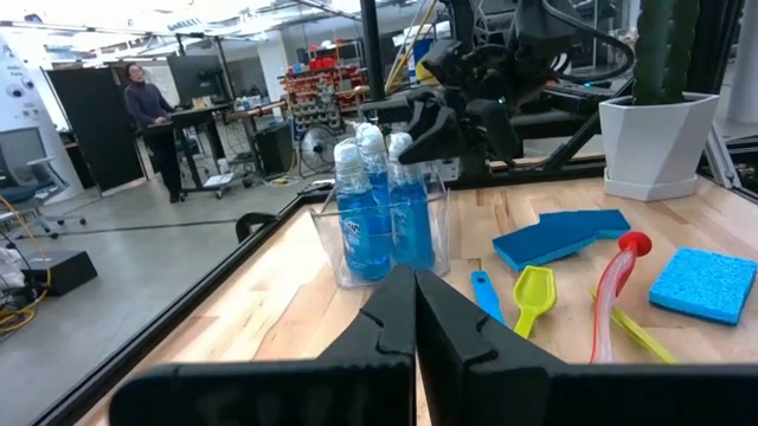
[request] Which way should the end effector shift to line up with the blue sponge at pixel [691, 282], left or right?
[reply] Right.
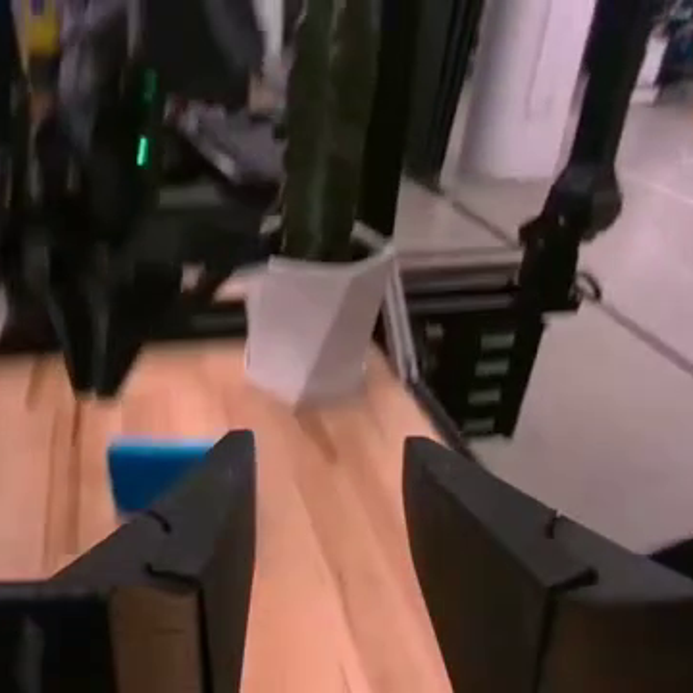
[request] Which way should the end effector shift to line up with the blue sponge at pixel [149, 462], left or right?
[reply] Left.
